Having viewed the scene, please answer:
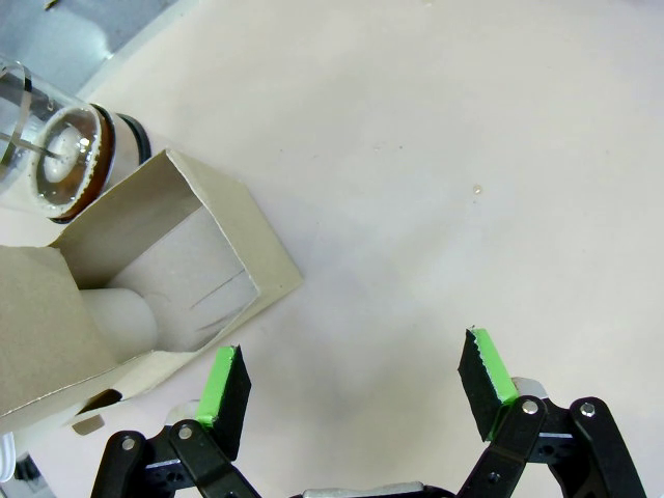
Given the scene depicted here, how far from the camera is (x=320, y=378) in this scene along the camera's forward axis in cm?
23.8

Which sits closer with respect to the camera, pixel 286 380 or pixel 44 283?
pixel 44 283

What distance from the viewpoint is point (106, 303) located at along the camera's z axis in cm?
20.8

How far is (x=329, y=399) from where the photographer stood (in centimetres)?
23.7

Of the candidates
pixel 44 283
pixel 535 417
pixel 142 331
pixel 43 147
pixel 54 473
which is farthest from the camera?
pixel 54 473

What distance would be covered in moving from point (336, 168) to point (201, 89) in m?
0.129

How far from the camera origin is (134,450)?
0.269ft

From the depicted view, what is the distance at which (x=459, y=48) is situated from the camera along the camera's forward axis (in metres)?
0.237

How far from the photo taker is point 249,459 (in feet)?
0.792

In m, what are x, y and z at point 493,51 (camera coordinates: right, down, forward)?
(0.120, -0.151, 0.233)

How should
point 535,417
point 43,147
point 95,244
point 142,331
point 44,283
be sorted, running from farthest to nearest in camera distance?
point 142,331, point 95,244, point 43,147, point 44,283, point 535,417

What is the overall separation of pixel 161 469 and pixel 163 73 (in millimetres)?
298

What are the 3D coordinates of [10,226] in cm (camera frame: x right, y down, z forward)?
(-33.8, -2.9, 29.2)

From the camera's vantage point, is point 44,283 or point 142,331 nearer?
point 44,283

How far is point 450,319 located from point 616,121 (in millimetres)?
202

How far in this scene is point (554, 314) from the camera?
0.716ft

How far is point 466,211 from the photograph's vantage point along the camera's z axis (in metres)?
0.231

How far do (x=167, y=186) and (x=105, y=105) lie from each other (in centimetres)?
16.3

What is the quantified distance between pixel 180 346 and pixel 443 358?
184 mm

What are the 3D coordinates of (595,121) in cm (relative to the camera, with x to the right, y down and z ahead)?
(19.6, -9.9, 21.9)

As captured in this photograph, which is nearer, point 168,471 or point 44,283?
point 168,471

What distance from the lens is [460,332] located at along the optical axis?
8.96 inches

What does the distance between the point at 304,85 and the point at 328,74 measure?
0.019m
